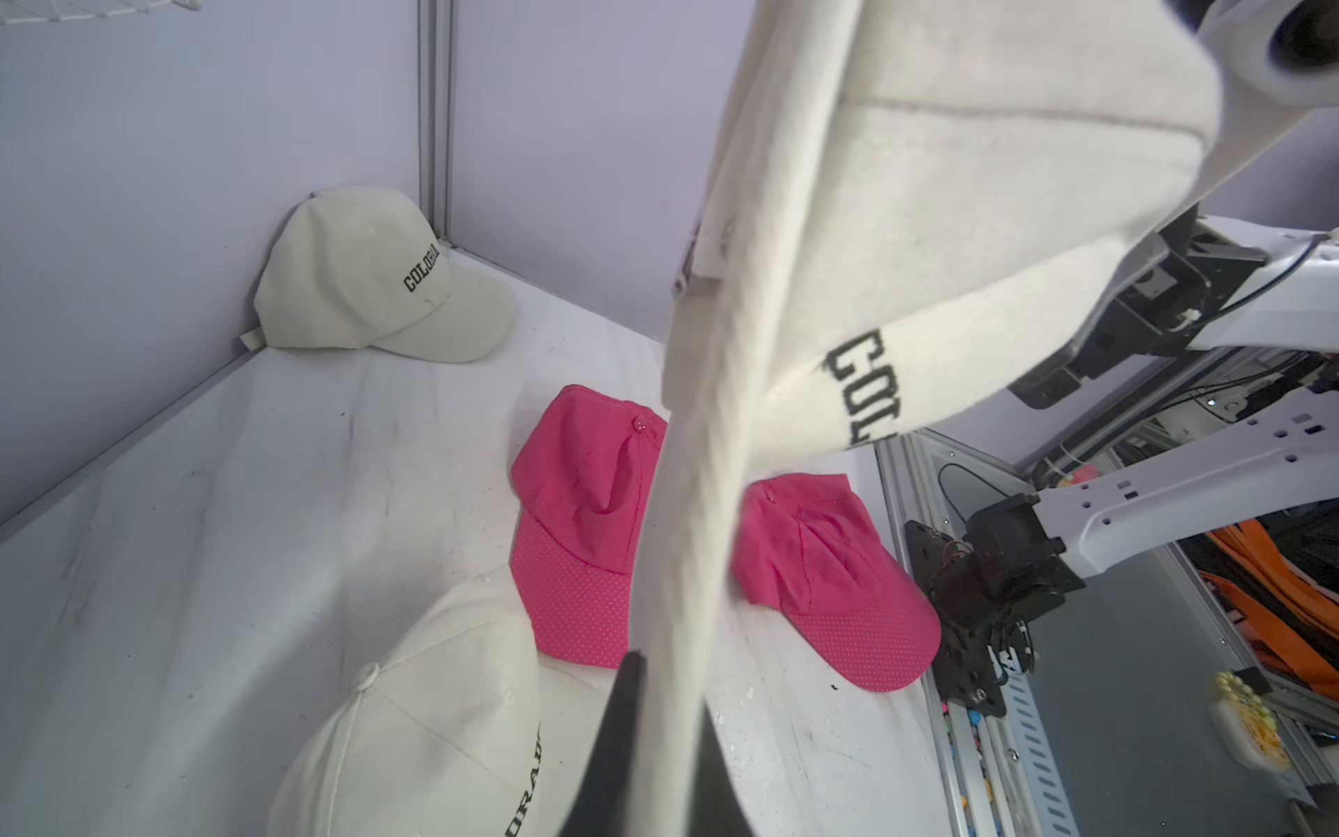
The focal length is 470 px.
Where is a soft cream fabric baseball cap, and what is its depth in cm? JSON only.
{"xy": [360, 280], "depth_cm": 47.3}
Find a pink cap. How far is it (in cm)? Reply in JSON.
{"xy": [583, 466], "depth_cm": 43.0}
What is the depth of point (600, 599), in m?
0.387
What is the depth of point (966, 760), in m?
0.432
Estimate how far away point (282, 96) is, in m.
0.407
